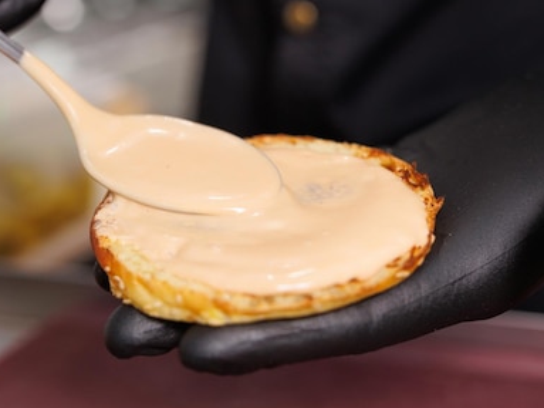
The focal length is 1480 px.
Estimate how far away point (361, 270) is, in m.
0.435
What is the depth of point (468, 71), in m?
0.638
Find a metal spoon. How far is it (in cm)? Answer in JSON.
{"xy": [128, 138], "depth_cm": 49.5}
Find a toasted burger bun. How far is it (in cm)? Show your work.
Pixel: (239, 258)
Edges: (105, 272), (435, 218)
Size in pixels = √((435 − 105)² + (272 − 218)²) = 334 px
Actual size ≈ 9.9 cm
Depth = focal length × actual size ÷ size in pixels = 1480 × 9.9 ÷ 334 = 43.9 cm
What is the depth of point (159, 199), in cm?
46.9
